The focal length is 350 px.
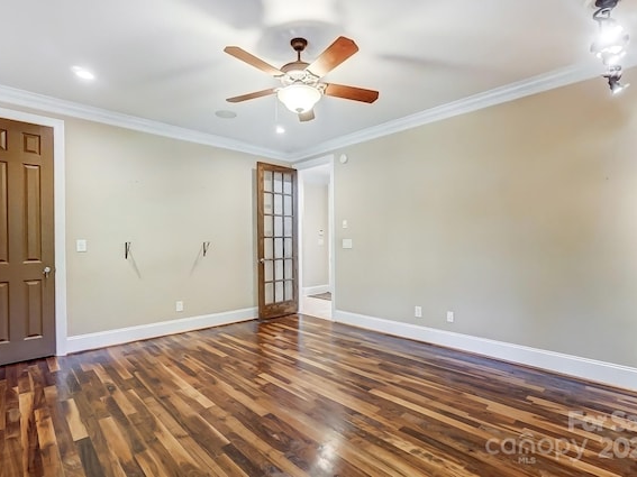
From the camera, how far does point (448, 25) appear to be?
93.3 inches

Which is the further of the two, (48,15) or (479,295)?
(479,295)

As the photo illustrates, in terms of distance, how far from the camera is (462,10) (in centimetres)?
222

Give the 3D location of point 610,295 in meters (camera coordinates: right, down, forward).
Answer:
(2.42, 0.48, 2.84)

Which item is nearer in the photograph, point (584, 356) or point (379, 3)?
point (379, 3)

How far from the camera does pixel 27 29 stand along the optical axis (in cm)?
244

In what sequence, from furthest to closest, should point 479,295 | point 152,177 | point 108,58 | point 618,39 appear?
point 152,177 → point 479,295 → point 108,58 → point 618,39

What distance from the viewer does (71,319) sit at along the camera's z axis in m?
3.84

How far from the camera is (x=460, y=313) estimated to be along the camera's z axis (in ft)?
12.4

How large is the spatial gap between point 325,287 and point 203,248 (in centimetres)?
381

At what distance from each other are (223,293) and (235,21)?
11.9 ft

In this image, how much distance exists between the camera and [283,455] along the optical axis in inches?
77.2

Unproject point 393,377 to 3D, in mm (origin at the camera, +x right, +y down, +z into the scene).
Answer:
(662, 1220, 3037)

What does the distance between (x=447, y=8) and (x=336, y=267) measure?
359 cm

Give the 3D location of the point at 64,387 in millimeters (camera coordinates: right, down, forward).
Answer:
(-2102, 1239, 2926)

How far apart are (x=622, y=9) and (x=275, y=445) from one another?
351cm

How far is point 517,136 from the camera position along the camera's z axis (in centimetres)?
337

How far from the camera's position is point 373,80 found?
10.5 feet

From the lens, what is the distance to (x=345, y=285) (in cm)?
507

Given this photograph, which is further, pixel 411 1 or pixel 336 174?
pixel 336 174

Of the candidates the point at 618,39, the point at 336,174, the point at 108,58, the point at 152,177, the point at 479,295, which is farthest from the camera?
the point at 336,174

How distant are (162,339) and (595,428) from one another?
4.28 metres

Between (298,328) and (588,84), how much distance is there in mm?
4113
